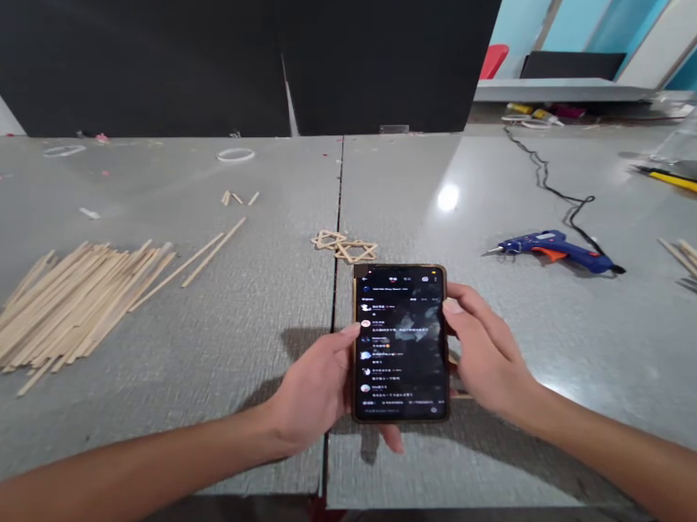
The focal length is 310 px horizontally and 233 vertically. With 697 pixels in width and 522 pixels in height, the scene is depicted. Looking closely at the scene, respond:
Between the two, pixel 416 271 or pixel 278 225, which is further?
pixel 278 225

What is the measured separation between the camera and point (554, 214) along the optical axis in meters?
0.524

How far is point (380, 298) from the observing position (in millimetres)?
259

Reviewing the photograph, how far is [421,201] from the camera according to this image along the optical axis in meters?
0.559

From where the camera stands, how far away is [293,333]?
35.4 cm

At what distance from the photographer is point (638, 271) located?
1.376 ft

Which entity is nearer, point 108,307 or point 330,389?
point 330,389

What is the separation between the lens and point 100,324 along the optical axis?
0.368 meters

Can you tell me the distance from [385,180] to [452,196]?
14.2 centimetres

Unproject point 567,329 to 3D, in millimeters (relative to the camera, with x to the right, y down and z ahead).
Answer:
(247, 102, 349)

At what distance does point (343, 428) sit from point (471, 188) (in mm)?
550

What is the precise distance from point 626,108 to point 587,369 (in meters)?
1.204

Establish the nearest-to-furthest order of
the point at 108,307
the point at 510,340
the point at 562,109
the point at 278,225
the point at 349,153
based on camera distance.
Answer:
the point at 510,340, the point at 108,307, the point at 278,225, the point at 349,153, the point at 562,109

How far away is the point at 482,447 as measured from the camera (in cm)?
26.5

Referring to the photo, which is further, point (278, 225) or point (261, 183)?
point (261, 183)

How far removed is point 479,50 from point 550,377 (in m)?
0.854

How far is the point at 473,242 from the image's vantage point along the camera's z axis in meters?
0.467

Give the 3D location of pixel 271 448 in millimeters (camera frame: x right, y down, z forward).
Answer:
(-53, 171, 224)

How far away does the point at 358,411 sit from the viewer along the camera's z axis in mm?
254

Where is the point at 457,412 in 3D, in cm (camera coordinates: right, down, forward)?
(9.9, 18.1, 28.7)

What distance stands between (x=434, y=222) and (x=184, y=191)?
0.484 metres

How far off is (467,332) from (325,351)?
0.106 metres

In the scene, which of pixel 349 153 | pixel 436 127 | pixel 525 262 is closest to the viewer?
pixel 525 262
